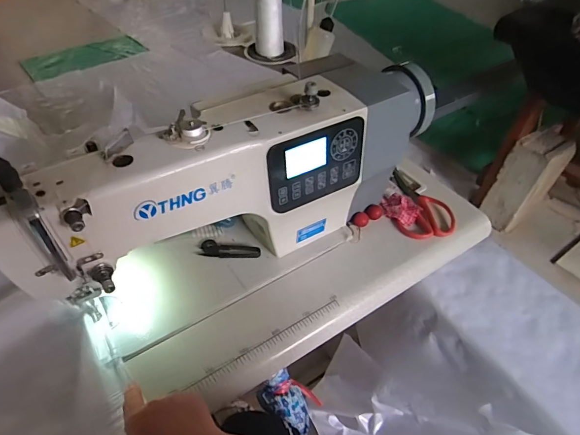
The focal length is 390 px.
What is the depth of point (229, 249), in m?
0.627
